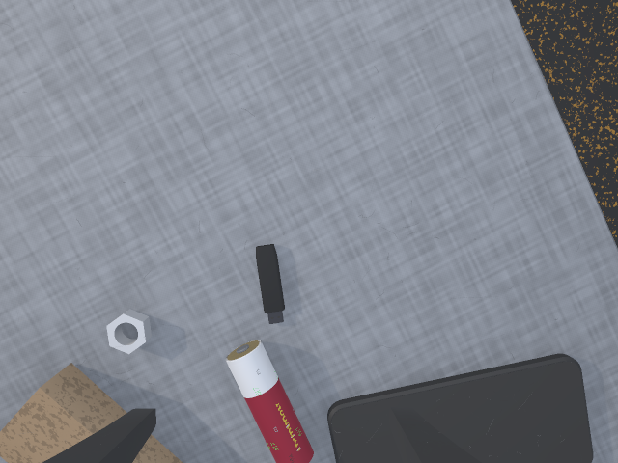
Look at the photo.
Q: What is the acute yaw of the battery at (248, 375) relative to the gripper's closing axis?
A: 66°
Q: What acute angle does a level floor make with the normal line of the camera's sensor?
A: 84°
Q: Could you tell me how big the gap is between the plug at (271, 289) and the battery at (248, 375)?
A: 1 centimeter
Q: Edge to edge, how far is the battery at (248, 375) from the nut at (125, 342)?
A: 4 centimeters
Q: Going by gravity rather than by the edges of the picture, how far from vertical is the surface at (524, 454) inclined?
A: 90°
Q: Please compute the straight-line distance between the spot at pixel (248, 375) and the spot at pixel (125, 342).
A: 7 centimeters
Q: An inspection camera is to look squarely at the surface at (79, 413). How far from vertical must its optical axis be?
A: 90°
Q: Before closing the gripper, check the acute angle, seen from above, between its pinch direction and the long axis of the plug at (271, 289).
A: 82°
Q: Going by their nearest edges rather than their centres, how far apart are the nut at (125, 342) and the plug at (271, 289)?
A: 6 centimeters
